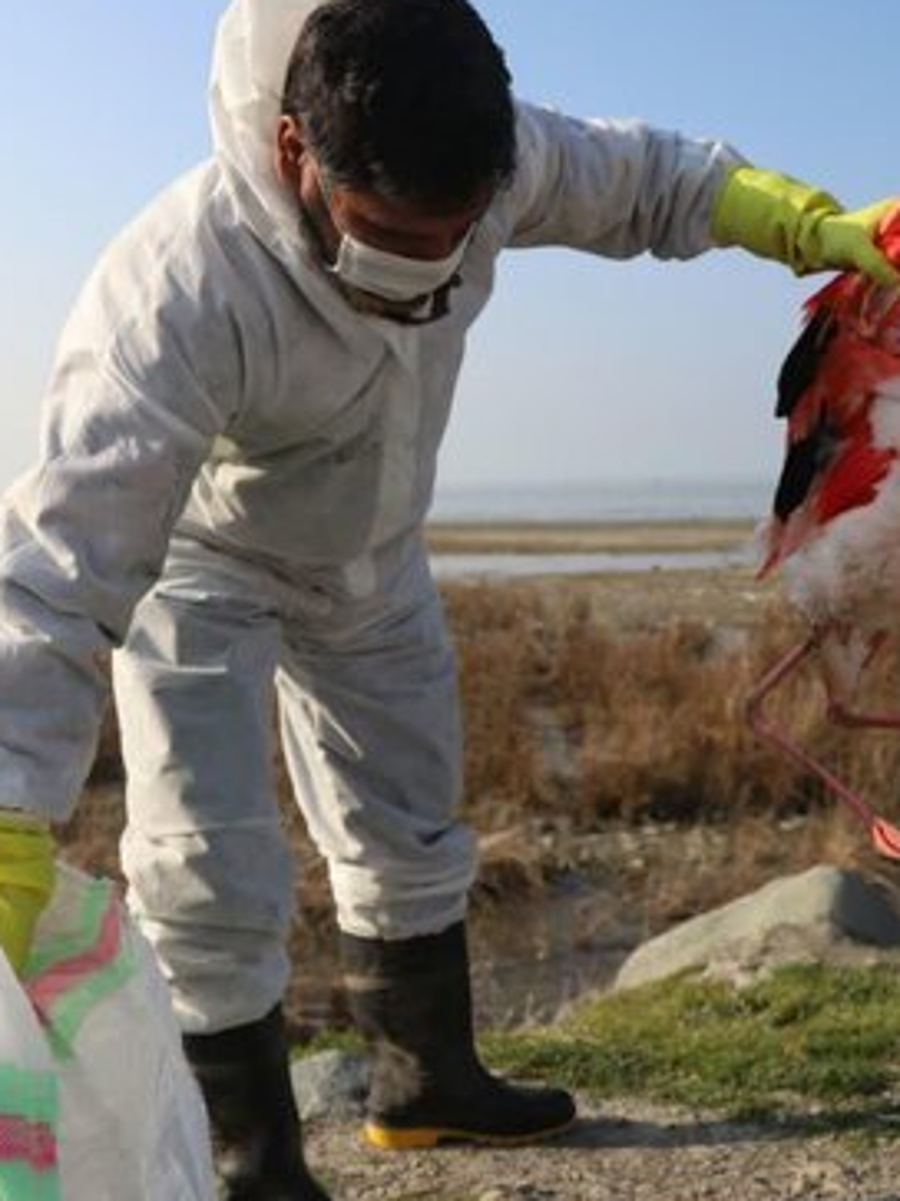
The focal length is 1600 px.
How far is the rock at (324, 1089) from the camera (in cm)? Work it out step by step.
Edge pixels: (293, 1083), (366, 1083)
Actual span: about 18.9 cm
Span in the image = 366 - 293 = 73 px
Distance = focal length * actual span / span in the image = 1600 * 18.9 / 73 = 414.2 cm
